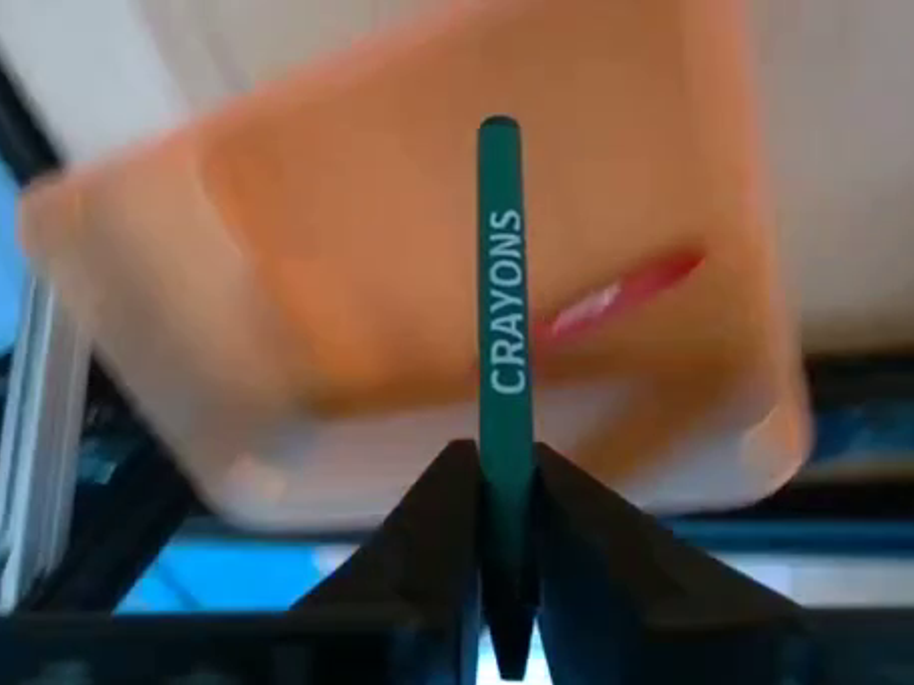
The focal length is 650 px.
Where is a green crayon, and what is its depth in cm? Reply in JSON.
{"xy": [503, 302], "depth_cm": 9.7}
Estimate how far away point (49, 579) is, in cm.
23.4
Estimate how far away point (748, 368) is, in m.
0.200
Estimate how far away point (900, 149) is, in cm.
16.0
